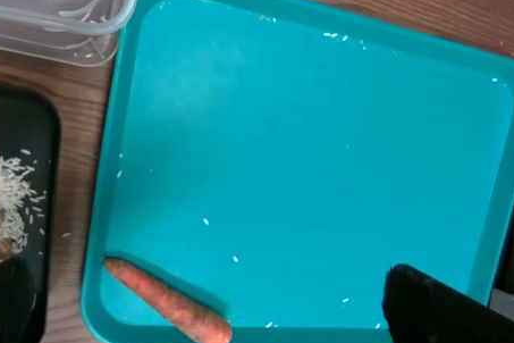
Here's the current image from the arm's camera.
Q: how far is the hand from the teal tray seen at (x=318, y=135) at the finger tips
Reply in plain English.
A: Something like 0.26 metres.
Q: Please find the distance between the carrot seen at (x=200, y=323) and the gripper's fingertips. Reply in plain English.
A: 0.23 metres.
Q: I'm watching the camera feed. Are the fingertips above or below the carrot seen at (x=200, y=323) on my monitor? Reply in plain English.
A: In the image, the fingertips are above the carrot seen at (x=200, y=323).
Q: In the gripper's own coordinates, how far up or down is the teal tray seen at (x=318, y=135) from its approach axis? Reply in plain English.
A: The gripper should go 0.06 metres down.
